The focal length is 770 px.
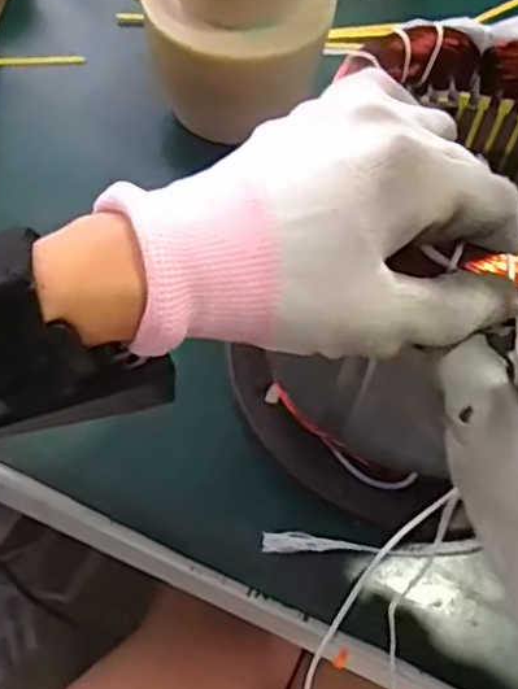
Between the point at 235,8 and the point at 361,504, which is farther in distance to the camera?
the point at 235,8

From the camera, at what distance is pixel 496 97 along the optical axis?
332 mm

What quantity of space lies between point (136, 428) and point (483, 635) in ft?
0.629

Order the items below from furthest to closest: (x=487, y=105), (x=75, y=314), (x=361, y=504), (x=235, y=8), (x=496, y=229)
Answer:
(x=235, y=8) → (x=361, y=504) → (x=487, y=105) → (x=496, y=229) → (x=75, y=314)

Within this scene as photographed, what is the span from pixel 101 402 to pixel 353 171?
123mm

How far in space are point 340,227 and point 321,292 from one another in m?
0.019

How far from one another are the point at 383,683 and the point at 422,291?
364 mm

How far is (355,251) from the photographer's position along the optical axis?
0.221 m

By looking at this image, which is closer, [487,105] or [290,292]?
[290,292]

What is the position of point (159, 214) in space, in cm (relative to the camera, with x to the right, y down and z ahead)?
(-2.9, -3.7, 22.0)

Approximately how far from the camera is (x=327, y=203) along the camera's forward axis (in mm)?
220

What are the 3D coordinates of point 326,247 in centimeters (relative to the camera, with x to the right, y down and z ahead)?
(1.9, -2.8, 22.0)

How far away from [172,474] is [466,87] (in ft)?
0.760

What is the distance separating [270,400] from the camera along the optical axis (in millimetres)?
402

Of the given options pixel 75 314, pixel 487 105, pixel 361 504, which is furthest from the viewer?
pixel 361 504

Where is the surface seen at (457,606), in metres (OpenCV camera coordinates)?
(0.093, 0.123, 0.372)

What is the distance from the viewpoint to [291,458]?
394mm

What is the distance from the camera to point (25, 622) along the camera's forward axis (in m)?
1.034

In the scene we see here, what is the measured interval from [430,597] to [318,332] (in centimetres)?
20.3

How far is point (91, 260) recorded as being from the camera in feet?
0.714

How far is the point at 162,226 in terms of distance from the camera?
217 millimetres

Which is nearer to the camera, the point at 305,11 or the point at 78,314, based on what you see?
the point at 78,314

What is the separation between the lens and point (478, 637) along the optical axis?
36.7 cm
